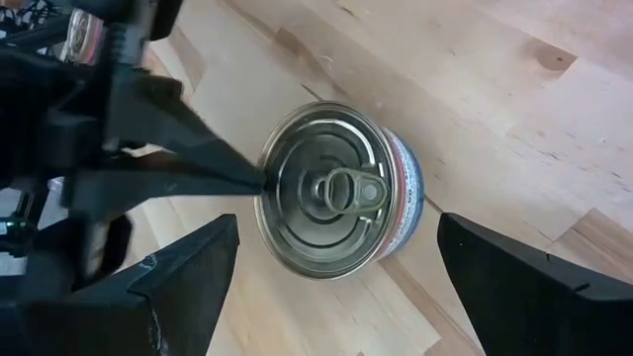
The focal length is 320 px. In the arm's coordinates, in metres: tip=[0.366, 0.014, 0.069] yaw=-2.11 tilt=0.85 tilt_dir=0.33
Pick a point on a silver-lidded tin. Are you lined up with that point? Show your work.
Silver-lidded tin: pixel (339, 204)
Going straight down, the gripper lands at: (394, 228)
Offset right in the picture ≈ -0.021 m
Offset up in the picture ≈ 0.010 m
Picture right, in the arm's axes = (cos(yaw), sin(yaw)) = (cos(-2.11), sin(-2.11)) = (-0.513, -0.858)
Picture up, in the arm's axes = (-sin(yaw), cos(yaw)) = (0.858, -0.513)
Move = offset right × picture right + offset up × picture up = -0.021 × (-0.513, -0.858) + 0.010 × (0.858, -0.513) = (0.019, 0.013) m
New position = tip + move = (0.366, 0.014) + (0.019, 0.013) = (0.385, 0.027) m
Length of the move = √(0.019² + 0.013²) = 0.023 m
Lined up (within 0.02 m)? 0.023 ≥ 0.02, so no
